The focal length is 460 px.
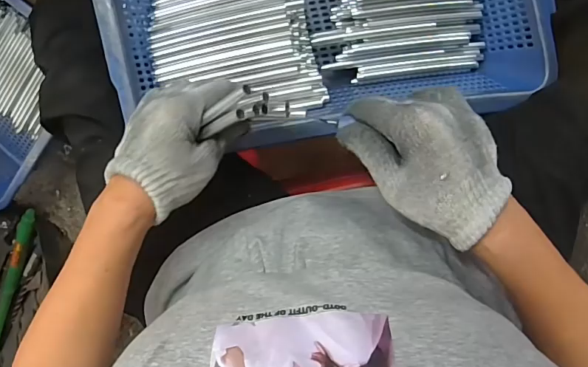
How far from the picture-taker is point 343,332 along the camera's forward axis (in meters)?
0.220

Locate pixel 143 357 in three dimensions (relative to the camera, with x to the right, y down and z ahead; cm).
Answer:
(-8.2, 9.6, 22.9)

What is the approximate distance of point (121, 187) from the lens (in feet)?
1.031

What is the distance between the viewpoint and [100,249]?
0.991 ft

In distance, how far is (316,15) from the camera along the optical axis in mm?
512

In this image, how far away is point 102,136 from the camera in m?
0.415

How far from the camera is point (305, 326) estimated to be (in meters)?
0.228

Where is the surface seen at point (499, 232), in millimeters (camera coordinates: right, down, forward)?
(133, 26, 268)

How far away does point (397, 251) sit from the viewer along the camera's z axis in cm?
31.9

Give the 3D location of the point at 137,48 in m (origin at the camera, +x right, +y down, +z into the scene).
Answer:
(-0.150, -0.139, 0.424)

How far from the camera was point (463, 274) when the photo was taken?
0.322 metres

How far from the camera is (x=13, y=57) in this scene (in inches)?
25.96
